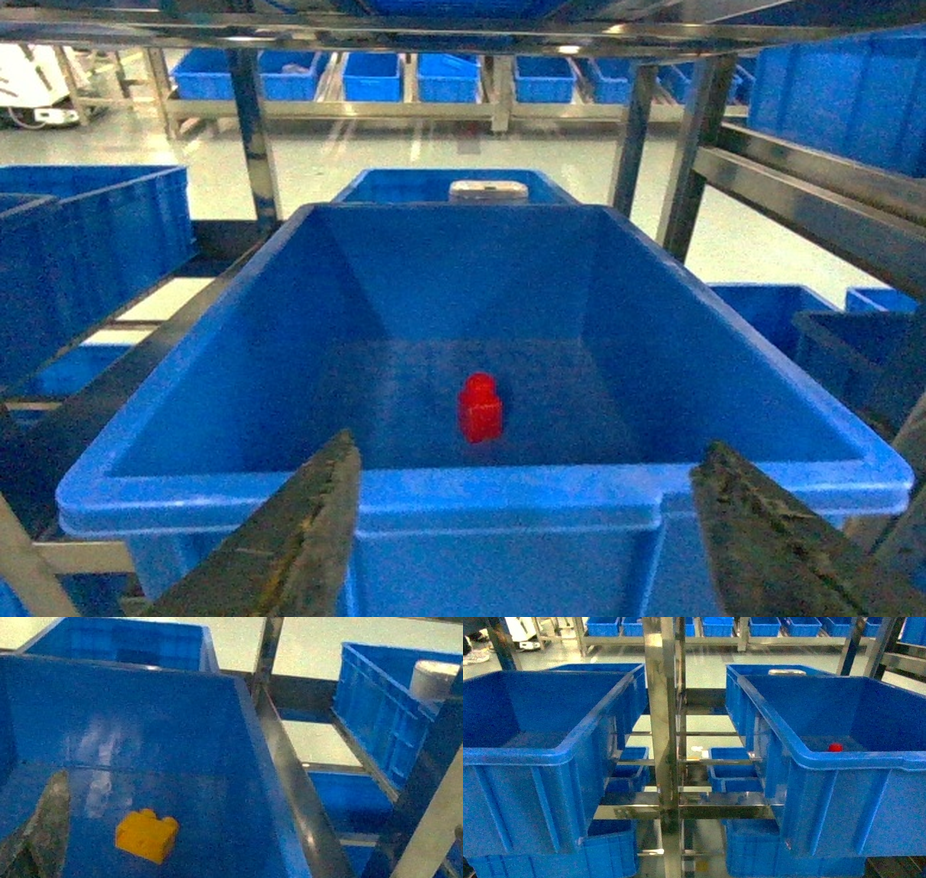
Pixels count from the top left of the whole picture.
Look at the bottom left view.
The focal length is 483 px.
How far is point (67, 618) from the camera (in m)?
1.049
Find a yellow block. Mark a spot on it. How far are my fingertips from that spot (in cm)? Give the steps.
Where the fingertips would meet: pixel (259, 828), depth ≈ 10.0 cm
Yellow block: pixel (146, 835), depth ≈ 56.9 cm
Ahead = object depth - fingertip depth = 56.9 - 10.0 = 46.9 cm
Right of the fingertips ≈ -9.2 cm
Down from the fingertips ≈ 11.5 cm
Total distance = √(ahead² + right² + down²) = √(46.9² + (-9.2)² + 11.5²) = 49.2 cm
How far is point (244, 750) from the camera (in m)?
0.554
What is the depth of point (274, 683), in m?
1.182
